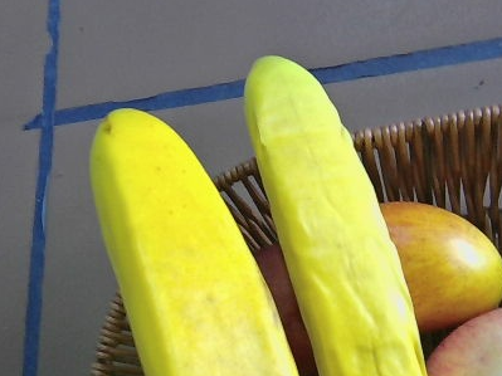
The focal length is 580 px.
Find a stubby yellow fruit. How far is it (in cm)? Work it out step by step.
Pixel: (454, 270)
Opposite edges: (432, 205), (468, 318)
Apparent span = √((468 − 432)² + (318 − 205)²) = 119 px
Actual span ≈ 4.5 cm
Distance = focal length × actual span ÷ apparent span = 580 × 4.5 ÷ 119 = 21.9 cm
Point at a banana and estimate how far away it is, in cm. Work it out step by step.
Pixel: (342, 263)
Opposite edges: (299, 299), (401, 274)
Apparent span = √((401 − 299)² + (299 − 274)²) = 105 px
Actual span ≈ 3.4 cm
Distance = focal length × actual span ÷ apparent span = 580 × 3.4 ÷ 105 = 18.8 cm
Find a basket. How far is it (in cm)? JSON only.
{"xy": [443, 162], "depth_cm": 24.5}
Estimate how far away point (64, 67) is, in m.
0.368
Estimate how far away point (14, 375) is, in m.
0.334
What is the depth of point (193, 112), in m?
0.330
